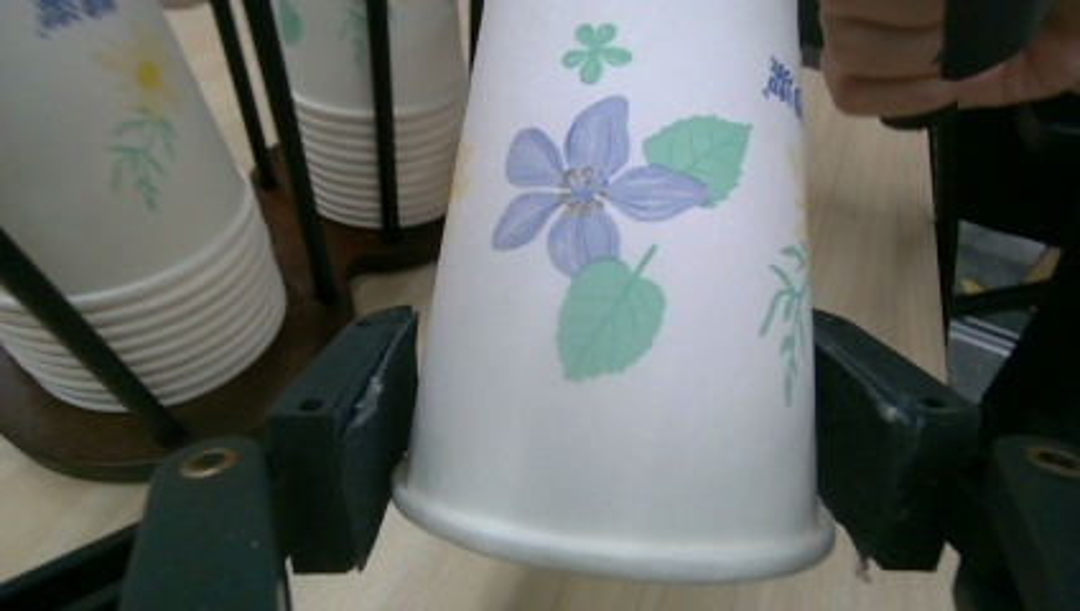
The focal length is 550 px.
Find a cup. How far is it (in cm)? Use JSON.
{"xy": [599, 294], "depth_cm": 5.8}
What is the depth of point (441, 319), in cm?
6.8
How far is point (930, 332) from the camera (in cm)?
24.4
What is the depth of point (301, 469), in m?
0.06
